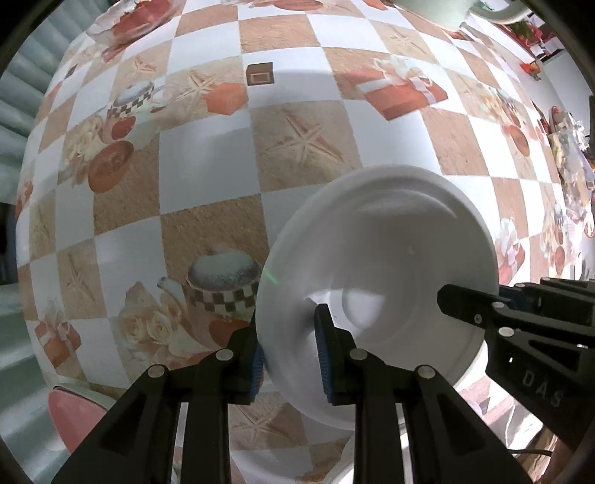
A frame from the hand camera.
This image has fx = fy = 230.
What is the depth value of pixel (284,79)?
A: 27.7 cm B: 58.3 cm C: 13.2 cm D: 122.6 cm
=> C
Estimate depth: pixel (272,131).
A: 23.8 cm B: 13.2 cm
=> B
depth from camera for pixel (169,267)
A: 22.8 cm B: 40.2 cm C: 71.1 cm D: 12.9 cm
=> D
Distance of pixel (295,324) from camera < 20 cm?
A: Yes B: No
=> A
Checking: how far is pixel (280,424) from my camera right now?
A: 8.0 cm B: 21.6 cm C: 13.1 cm
=> C
How far does pixel (130,346) lie from the point of view of this shot?
A: 27.5 cm B: 59.8 cm C: 12.7 cm
=> C
Find the distance between pixel (399,89) and pixel (295,324).
A: 11.0 cm B: 19.2 cm
=> B
